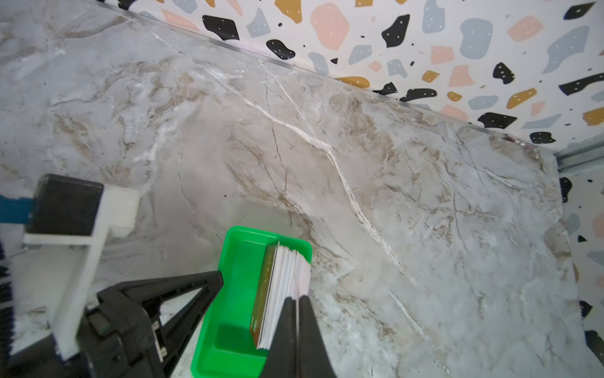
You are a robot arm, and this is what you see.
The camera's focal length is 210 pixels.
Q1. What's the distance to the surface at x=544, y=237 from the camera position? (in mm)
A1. The depth is 332 millimetres.

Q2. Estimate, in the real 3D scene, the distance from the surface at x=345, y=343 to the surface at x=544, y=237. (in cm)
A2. ~35.5 centimetres

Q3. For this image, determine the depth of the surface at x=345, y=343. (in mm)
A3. Depth: 250 millimetres.

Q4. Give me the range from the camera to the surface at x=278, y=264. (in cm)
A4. About 21.1 centimetres from the camera.

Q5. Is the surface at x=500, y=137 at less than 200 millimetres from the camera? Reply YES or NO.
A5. NO

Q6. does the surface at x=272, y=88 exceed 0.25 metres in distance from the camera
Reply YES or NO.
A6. YES

